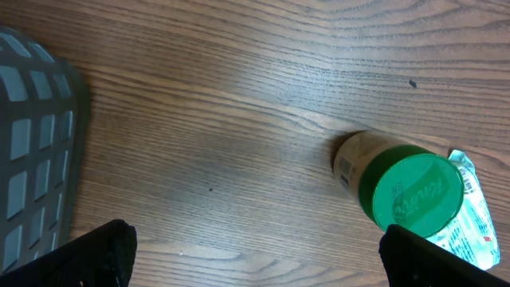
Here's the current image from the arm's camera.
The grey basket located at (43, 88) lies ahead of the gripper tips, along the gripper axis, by three inches.
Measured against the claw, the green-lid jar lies right.
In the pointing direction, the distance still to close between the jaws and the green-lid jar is three inches.
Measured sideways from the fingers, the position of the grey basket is five inches left.
